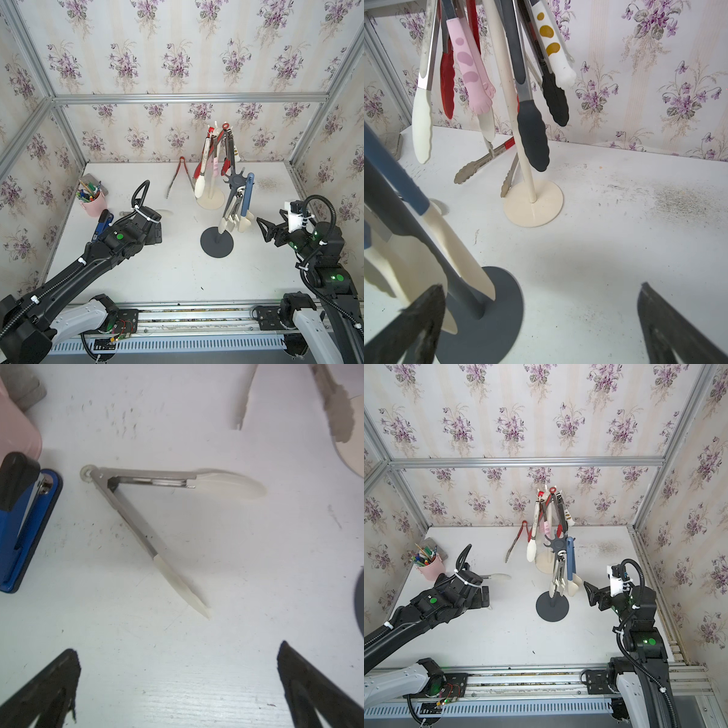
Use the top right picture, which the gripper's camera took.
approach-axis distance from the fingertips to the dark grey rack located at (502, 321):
124 millimeters
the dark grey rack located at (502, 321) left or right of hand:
Left
